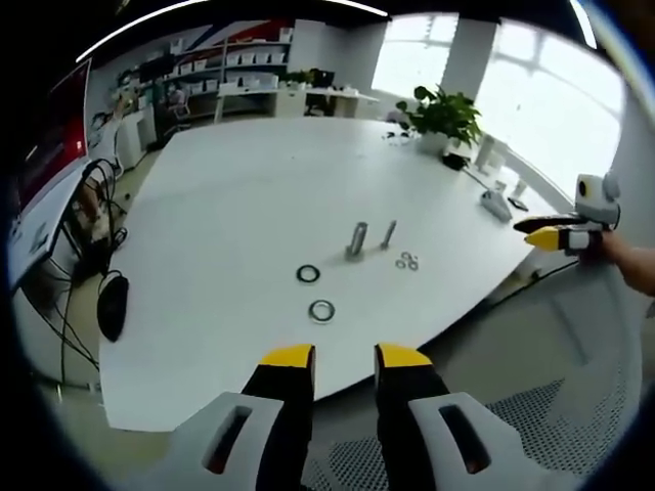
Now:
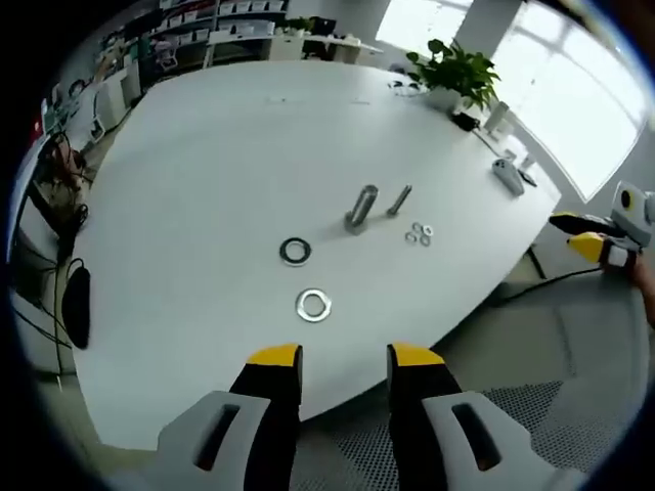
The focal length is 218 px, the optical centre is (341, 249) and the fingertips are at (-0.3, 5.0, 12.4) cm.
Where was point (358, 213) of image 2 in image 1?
[355, 245]
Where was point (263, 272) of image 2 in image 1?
[279, 290]
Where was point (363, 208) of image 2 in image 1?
[358, 240]
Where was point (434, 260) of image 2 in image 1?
[422, 281]
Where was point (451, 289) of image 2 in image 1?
[438, 302]
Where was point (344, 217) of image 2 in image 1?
[345, 249]
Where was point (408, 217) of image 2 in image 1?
[398, 248]
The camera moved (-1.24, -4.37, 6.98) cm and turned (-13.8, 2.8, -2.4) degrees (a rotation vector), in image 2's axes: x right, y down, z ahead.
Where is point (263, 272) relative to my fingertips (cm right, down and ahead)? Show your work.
Same point in image 1: (279, 290)
Lens distortion: small
Corrected for the turn = (279, 290) rotated by (13.8, -2.8, 2.4) degrees = (268, 234)
Shift in y = 234 − 272 = -38 px
Pixels from centre = 234 − 249 = -15 px
Depth = (focal length × move down − pixels from centre × move ahead) ÷ shift = (218 × (-4.37) − (-15) × 6.98) ÷ (-38) = (-952.66 − (-104.7)) ÷ (-38) = -847.96 ÷ (-38) = 22.3 cm
Right of the camera ≈ -8.3 cm
Down from the camera ≈ 2.4 cm
From the fingertips = (right, down, depth) − fingertips = (-8.3, 2.4, 22.3) − (-0.3, 5.0, 12.4) = (-8.0, -2.6, 9.9) cm
If I closed now, would that point be between the fingertips? no
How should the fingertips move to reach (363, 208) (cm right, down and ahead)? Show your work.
Same point in image 1: (358, 240)
Lens distortion: small
Corrected for the turn = (358, 240) rotated by (13.8, -2.8, 2.4) degrees = (349, 186)
Shift in y = 186 − 208 = -22 px
Pixels from centre = 186 − 249 = -63 px
Depth = (focal length × move down − pixels from centre × move ahead) ÷ shift = (218 × (-4.37) − (-63) × 6.98) ÷ (-22) = (-952.66 − (-439.74)) ÷ (-22) = -512.92 ÷ (-22) = 23.3 cm
Right of the camera ≈ 2.5 cm
Down from the camera ≈ -4.5 cm
From the fingertips = (right, down, depth) − fingertips = (2.5, -4.5, 23.3) − (-0.3, 5.0, 12.4) = (2.8, -9.5, 10.9) cm
If I closed now, would that point be between the fingertips? no
